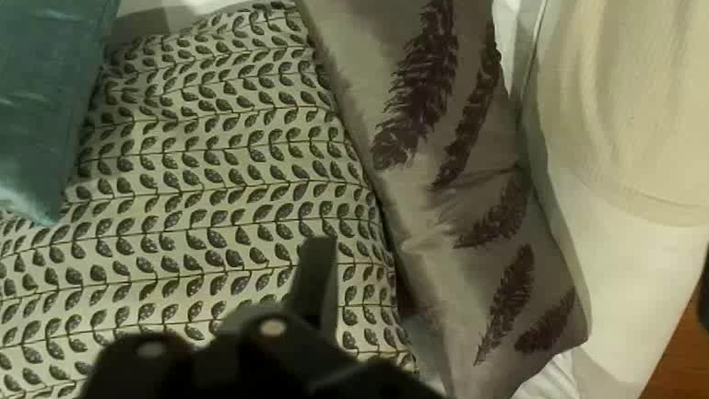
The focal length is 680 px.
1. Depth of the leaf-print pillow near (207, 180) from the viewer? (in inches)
25.7
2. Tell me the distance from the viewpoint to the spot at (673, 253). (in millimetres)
769
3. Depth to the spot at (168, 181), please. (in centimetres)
65.1
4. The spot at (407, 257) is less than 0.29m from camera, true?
no
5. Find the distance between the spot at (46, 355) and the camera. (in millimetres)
608
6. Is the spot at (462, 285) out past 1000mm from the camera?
no
